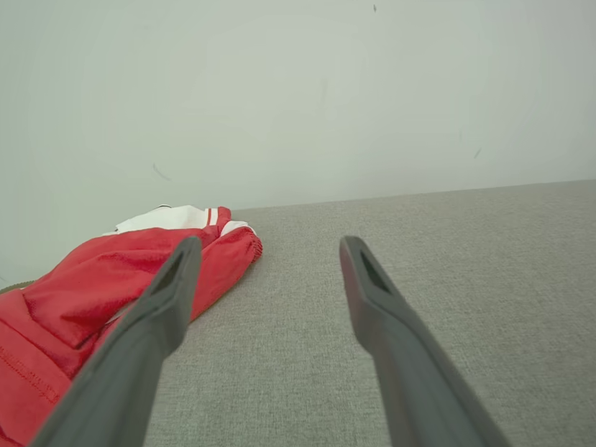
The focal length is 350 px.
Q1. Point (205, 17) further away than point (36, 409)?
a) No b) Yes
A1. b

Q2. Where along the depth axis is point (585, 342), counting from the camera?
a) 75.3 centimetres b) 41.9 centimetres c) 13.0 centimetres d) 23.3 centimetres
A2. d

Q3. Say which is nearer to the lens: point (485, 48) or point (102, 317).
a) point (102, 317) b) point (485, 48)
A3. a

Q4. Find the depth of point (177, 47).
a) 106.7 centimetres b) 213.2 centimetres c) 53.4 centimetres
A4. c

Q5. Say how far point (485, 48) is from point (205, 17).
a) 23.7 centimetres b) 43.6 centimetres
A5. b

